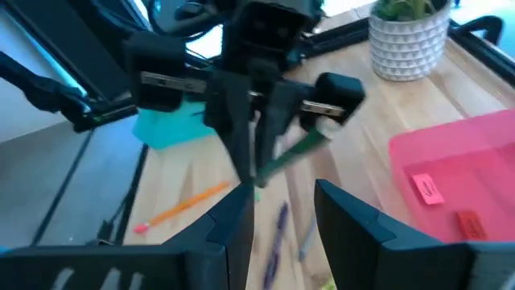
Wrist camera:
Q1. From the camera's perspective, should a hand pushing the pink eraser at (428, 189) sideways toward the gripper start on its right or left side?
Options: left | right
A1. right

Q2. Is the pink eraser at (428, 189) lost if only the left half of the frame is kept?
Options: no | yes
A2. yes

